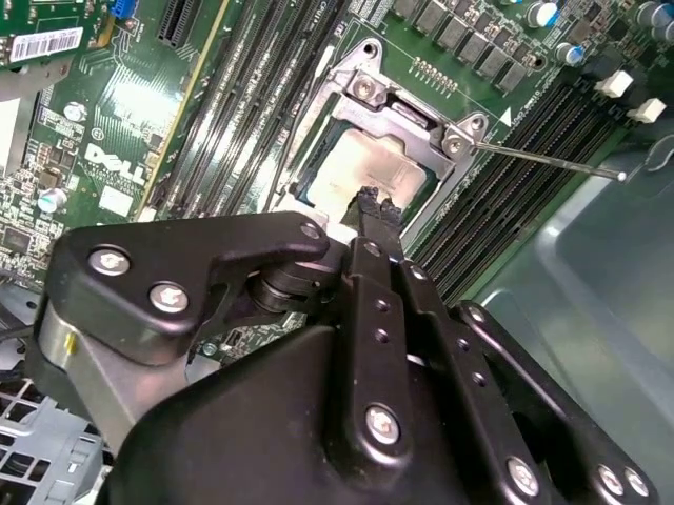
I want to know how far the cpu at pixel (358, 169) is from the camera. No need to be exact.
18 cm

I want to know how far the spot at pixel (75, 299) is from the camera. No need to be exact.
7 cm

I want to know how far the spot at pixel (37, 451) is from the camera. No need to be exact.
22 cm

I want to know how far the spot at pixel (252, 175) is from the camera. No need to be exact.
19 cm

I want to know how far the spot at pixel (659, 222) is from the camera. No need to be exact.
16 cm

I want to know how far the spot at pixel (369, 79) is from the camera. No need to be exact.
16 cm

